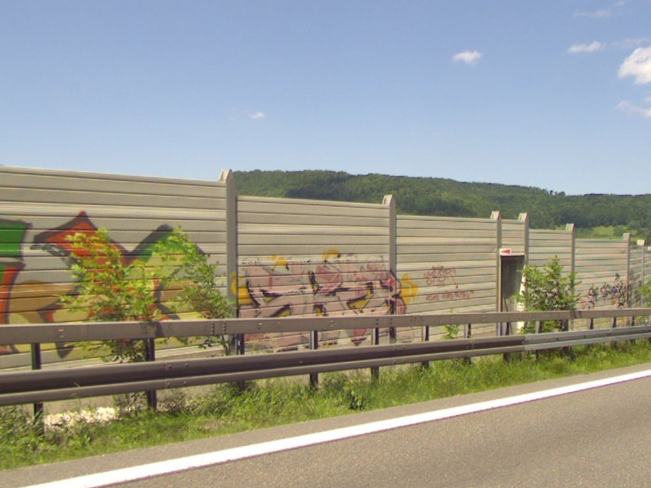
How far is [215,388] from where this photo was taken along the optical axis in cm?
808

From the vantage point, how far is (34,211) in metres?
8.46

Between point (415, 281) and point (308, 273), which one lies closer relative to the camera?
point (308, 273)

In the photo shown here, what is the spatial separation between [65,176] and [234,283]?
10.2 feet

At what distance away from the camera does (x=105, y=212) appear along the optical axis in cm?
916

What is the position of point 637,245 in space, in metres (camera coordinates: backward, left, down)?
(-23.41, -10.28, 0.08)

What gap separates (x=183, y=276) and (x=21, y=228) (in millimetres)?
2080

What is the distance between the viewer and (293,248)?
11644 mm

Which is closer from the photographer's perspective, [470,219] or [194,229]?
[194,229]

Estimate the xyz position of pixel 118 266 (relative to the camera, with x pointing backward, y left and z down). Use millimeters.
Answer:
(-9140, 2823, 290)

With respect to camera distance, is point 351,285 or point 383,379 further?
point 351,285

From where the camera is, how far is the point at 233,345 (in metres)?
9.14

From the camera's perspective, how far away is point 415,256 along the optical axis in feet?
46.3

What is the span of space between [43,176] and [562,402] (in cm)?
748

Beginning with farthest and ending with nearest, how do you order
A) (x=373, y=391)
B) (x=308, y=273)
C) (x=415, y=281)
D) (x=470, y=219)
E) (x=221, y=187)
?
(x=470, y=219) → (x=415, y=281) → (x=308, y=273) → (x=221, y=187) → (x=373, y=391)

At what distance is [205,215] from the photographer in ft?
33.9

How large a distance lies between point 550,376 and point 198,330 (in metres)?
7.39

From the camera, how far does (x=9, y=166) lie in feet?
27.0

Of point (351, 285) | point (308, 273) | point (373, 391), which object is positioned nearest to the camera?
point (373, 391)

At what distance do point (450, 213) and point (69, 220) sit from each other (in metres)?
8.66

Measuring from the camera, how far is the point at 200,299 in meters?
8.54

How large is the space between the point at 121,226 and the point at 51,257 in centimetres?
109

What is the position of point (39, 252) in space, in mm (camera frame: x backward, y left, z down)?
(-8459, 3633, 101)
